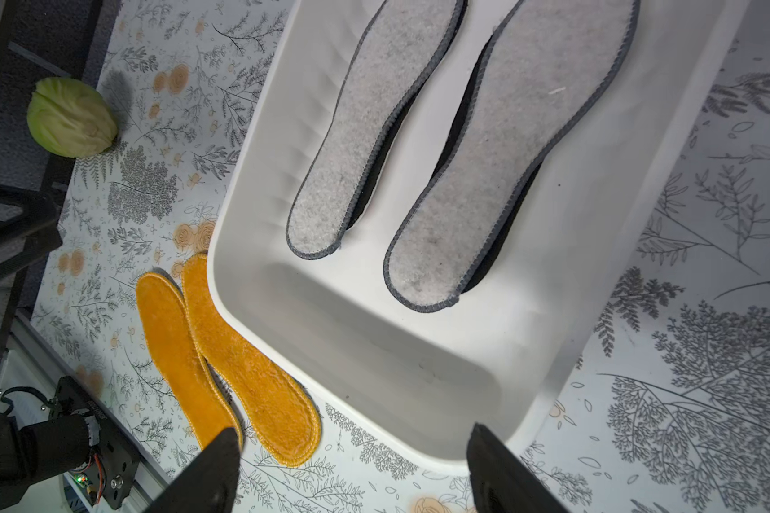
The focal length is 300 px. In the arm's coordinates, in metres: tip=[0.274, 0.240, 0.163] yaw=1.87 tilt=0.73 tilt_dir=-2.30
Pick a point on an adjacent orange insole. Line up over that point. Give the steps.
Adjacent orange insole: at (279, 406)
Spot straight below the gripper: (434, 371)
Gap right in the picture ≈ -0.140 m
Gap up in the picture ≈ -0.039 m
Picture right, in the arm's axes = (cos(yaw), sin(yaw)) = (cos(1.87), sin(1.87)) = (-0.295, 0.956)
Picture up, in the arm's axes = (-sin(yaw), cos(yaw)) = (-0.956, -0.295)
Move = gap right · picture right + gap up · picture up = -0.140 · (-0.295, 0.956) + (-0.039) · (-0.956, -0.295) = (0.079, -0.122) m
Target = tip + move = (0.274, 0.240) + (0.079, -0.122) = (0.353, 0.118) m
Length of the move = √(0.079² + (-0.122)²) = 0.145 m
Lined up before the move (within 0.02 m)? 0.145 ≥ 0.02, so no
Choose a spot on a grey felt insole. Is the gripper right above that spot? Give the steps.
Grey felt insole: at (407, 36)
Spot straight below the gripper: (434, 371)
Gap right in the picture ≈ -0.009 m
Gap up in the picture ≈ 0.251 m
Picture right, in the arm's axes = (cos(yaw), sin(yaw)) = (cos(1.87), sin(1.87)) = (-0.295, 0.956)
Picture up, in the arm's axes = (-sin(yaw), cos(yaw)) = (-0.956, -0.295)
Move = gap right · picture right + gap up · picture up = -0.009 · (-0.295, 0.956) + 0.251 · (-0.956, -0.295) = (-0.237, -0.083) m
Target = tip + move = (0.274, 0.240) + (-0.237, -0.083) = (0.037, 0.157) m
Length of the move = √((-0.237)² + (-0.083)²) = 0.251 m
Lined up (within 0.02 m)? 0.251 ≥ 0.02, so no
